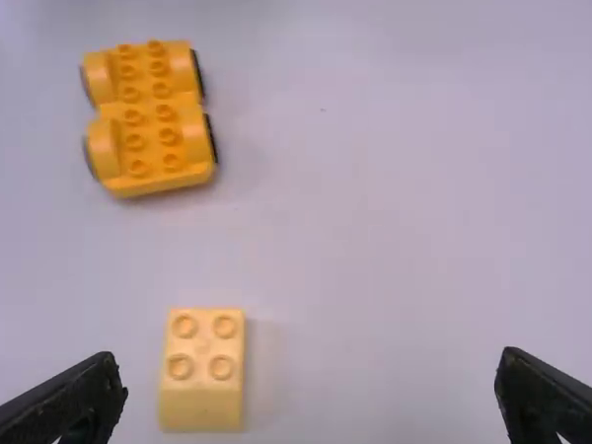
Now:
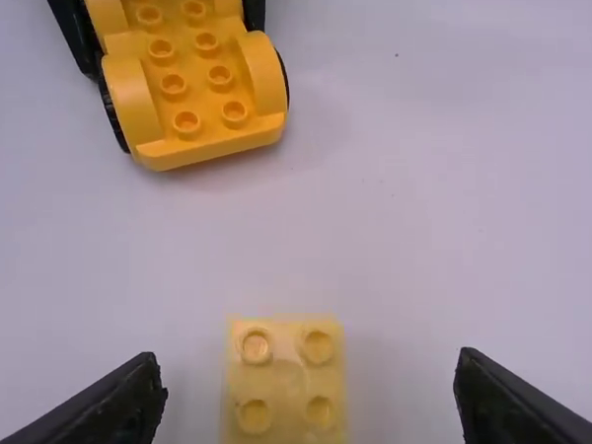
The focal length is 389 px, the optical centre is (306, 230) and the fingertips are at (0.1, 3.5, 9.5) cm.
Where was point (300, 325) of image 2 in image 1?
[214, 312]
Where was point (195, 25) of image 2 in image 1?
[162, 98]
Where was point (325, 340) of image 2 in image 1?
[228, 321]
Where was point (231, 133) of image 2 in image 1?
[168, 175]
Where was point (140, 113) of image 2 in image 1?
[106, 159]
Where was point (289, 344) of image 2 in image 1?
[206, 324]
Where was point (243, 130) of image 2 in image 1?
[177, 173]
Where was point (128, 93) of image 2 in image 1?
[99, 145]
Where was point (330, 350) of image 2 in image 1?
[231, 328]
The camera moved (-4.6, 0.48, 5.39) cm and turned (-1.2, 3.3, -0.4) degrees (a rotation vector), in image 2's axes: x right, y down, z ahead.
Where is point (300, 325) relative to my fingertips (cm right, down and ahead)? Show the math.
Same point in image 1: (214, 312)
Lens distortion: small
With the camera's turn undone = (214, 312) rotated by (1.2, -3.3, 0.4) degrees = (190, 304)
Disparity in x = 190 - 300 = -110 px
Pixels from centre = 190 - 306 = -116 px
Depth = (focal length × move right - pixels from centre × move ahead) / disparity = (389 × (-4.6) - (-116) × 5.39) / (-110) = (-1789.4 - (-625.24)) / (-110) = -1164.16 / (-110) = 10.6 cm
Right of the camera = (x - centre x) × depth / focal length = (300 - 306) × 10.6 / 389 = -0.2 cm
Down from the camera = (y - centre y) × depth / focal length = (325 - 230) × 10.6 / 389 = 2.6 cm
Offset = (right, down, depth) - fingertips = (-0.2, 2.6, 10.6) - (0.1, 3.5, 9.5) = (-0.3, -0.9, 1.1) cm
If I closed now, would that point be between the fingertips? maybe
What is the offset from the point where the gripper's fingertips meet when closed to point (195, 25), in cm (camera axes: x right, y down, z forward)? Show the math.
Same point in image 1: (162, 98)
Lens distortion: small
With the camera's turn undone = (162, 98) rotated by (1.2, -3.3, 0.4) degrees = (136, 84)
Disparity in x = 136 - 195 = -59 px
Pixels from centre = 136 - 306 = -170 px
Depth = (focal length × move right - pixels from centre × move ahead) / disparity = (389 × (-4.6) - (-170) × 5.39) / (-59) = (-1789.4 - (-916.3)) / (-59) = -873.1 / (-59) = 14.8 cm
Right of the camera = (x - centre x) × depth / focal length = (195 - 306) × 14.8 / 389 = -4.2 cm
Down from the camera = (y - centre y) × depth / focal length = (25 - 230) × 14.8 / 389 = -7.8 cm
Offset = (right, down, depth) - fingertips = (-4.2, -7.8, 14.8) - (0.1, 3.5, 9.5) = (-4.3, -11.3, 5.3) cm
If I closed now, would that point be between the fingertips? no
